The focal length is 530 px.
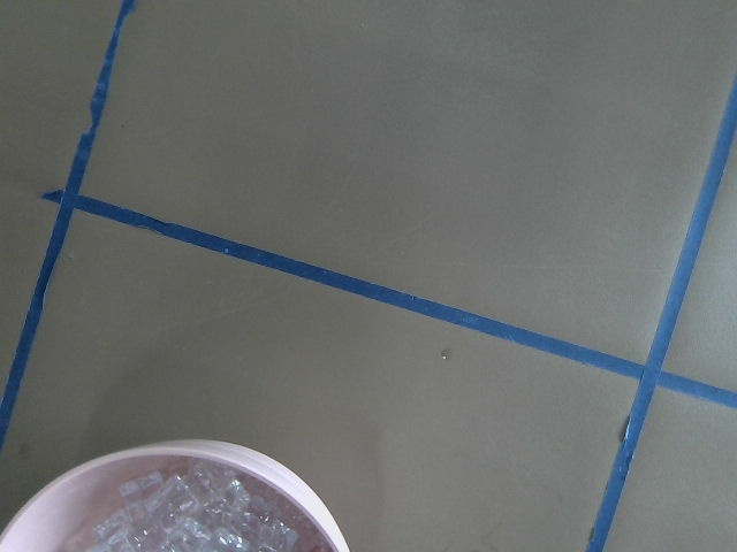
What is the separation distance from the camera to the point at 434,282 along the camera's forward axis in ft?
1.147

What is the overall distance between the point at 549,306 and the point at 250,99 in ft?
0.787

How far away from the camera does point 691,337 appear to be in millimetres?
344

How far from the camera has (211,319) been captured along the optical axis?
355mm

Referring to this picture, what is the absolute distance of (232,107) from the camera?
354 millimetres

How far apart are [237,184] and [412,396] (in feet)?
0.597

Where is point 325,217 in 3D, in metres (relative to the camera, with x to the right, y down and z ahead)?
(-0.030, -0.037, 0.352)

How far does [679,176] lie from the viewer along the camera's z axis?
34.3 centimetres

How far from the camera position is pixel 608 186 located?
0.345m

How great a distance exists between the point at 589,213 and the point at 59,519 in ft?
1.197

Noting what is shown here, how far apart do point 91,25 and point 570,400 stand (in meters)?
0.405

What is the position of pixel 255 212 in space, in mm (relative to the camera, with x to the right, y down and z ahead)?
(-76, -41, 354)

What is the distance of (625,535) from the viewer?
34.5 centimetres

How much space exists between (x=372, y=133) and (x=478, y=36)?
0.094 m

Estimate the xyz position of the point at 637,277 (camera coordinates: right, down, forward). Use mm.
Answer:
(173, 2, 344)

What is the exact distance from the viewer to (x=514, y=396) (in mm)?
348

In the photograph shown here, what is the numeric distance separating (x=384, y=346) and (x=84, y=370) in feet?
0.665

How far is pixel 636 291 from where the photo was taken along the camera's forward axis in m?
0.344
